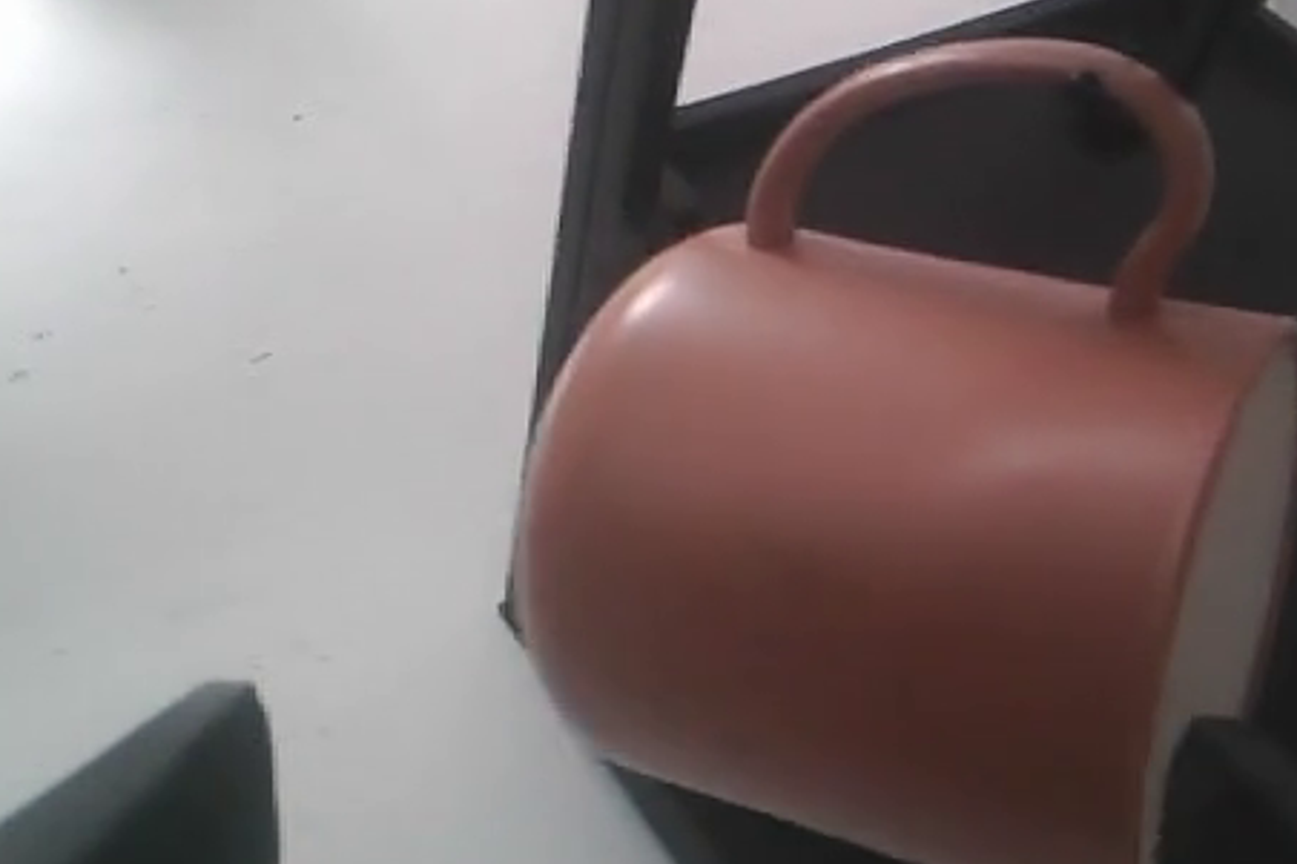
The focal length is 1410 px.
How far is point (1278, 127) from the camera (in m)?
0.379
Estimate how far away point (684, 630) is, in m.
0.184
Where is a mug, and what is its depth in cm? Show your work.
Location: (899, 549)
Endpoints: (804, 824), (1069, 44)
Span in pixels = √((1069 − 804)² + (824 − 44)²) = 824 px
Physical span ≈ 10.7 cm
Distance from the camera = focal length × physical span ÷ span in pixels = 1410 × 10.7 ÷ 824 = 18.3 cm
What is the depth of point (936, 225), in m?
0.323
